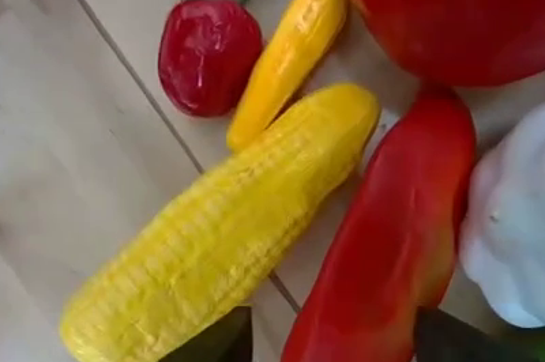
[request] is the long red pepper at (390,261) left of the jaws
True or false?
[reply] false
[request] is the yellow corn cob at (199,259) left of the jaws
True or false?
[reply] true
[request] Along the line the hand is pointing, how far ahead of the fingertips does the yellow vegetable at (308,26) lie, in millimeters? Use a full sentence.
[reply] Along the tool axis, the yellow vegetable at (308,26) sits beyond the tool tip by 49 mm.
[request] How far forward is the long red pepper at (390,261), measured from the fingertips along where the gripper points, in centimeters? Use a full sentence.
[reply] The approach-axis offset between the TCP and the long red pepper at (390,261) is 1.7 cm.
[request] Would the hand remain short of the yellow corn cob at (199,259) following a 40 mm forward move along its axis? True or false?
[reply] false
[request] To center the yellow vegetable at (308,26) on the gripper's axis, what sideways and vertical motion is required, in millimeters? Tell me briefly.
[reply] You'd move 6 mm to the left and 73 mm up.
